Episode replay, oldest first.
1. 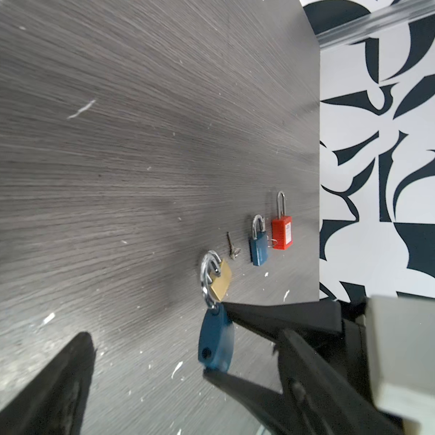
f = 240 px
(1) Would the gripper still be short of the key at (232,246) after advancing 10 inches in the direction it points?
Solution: no
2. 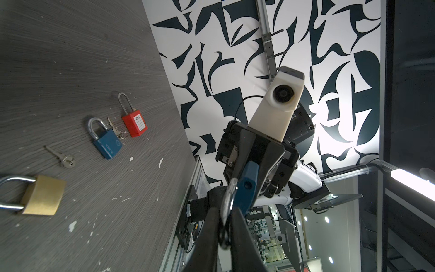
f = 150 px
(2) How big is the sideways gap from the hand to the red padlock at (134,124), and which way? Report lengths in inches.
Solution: 7.1 inches left
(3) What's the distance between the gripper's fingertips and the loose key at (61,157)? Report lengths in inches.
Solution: 8.7 inches
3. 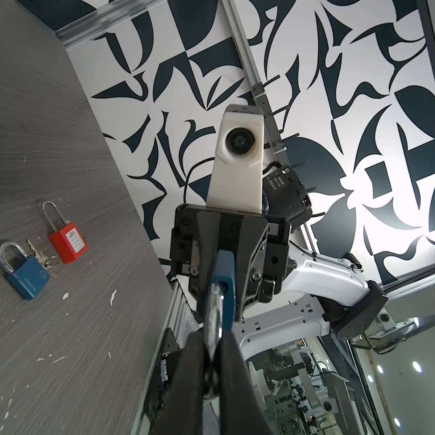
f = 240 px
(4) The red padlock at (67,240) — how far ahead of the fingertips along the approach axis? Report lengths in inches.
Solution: 9.0 inches
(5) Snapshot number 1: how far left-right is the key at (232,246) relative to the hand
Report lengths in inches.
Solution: 2.5 inches right
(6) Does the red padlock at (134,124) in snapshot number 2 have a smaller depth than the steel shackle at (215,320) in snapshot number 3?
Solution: no
